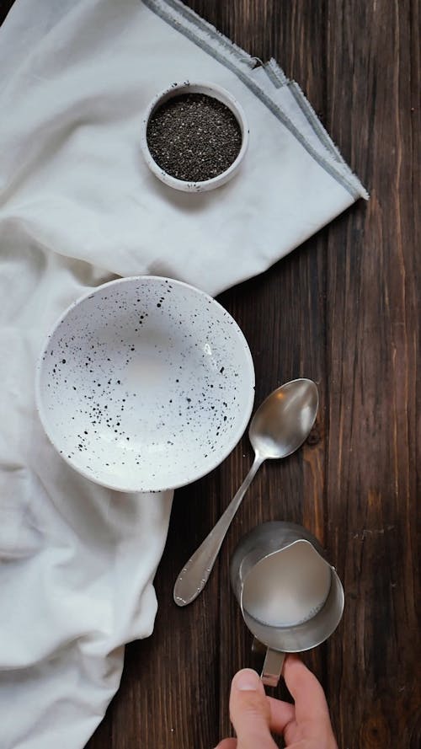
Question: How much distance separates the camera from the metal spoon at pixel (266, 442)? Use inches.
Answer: Looks like 34.7 in.

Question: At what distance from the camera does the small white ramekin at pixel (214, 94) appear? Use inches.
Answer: That's 34.1 in.

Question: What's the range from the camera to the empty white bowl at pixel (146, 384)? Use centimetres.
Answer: About 89.4 cm.

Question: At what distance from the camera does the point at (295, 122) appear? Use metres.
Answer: It's 0.889 m away.

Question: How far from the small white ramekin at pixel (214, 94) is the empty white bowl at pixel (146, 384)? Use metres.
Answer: Somewhere around 0.213 m.

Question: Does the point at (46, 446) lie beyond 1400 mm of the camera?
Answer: no

